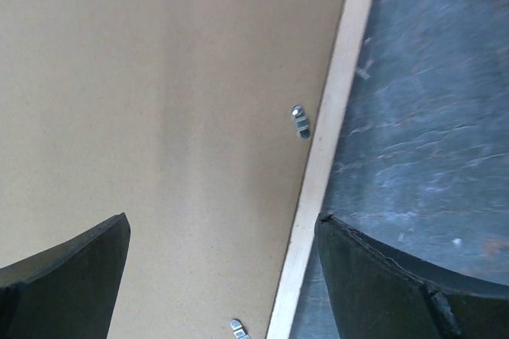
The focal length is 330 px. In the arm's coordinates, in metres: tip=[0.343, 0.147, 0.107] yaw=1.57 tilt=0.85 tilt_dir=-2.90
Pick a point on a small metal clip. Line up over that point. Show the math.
Small metal clip: at (241, 335)
Where the gripper would land: (258, 198)
Gap right in the picture: about -0.014 m
Gap up in the picture: about -0.108 m
Picture right, in the arm's axes = (cos(yaw), sin(yaw)) = (cos(1.57), sin(1.57)) = (0.001, 1.000)
Picture up, in the arm's axes = (-sin(yaw), cos(yaw)) = (-1.000, 0.001)
Move = gap right * picture right + gap up * picture up = -0.014 * (0.001, 1.000) + (-0.108) * (-1.000, 0.001) = (0.108, -0.014) m
Goal = tip + move = (0.343, 0.147) + (0.108, -0.014) = (0.451, 0.133) m
Length of the move = sqrt(0.108^2 + (-0.014)^2) = 0.109 m
Already lined up (within 0.02 m)? 0.109 >= 0.02, so no
